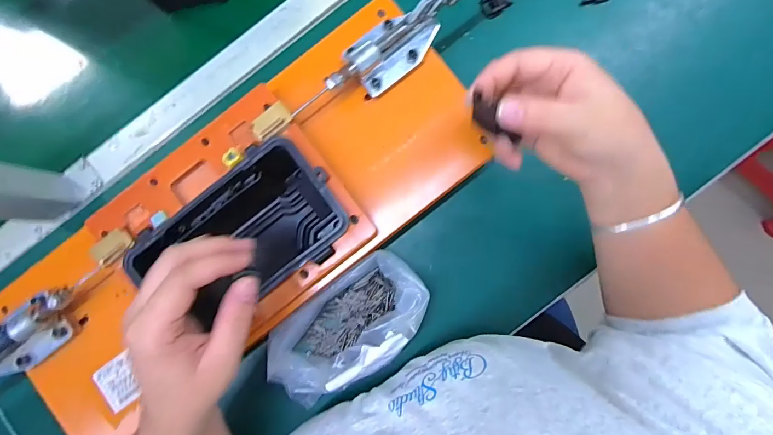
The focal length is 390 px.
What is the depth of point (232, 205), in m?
0.314
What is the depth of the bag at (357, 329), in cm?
39.0
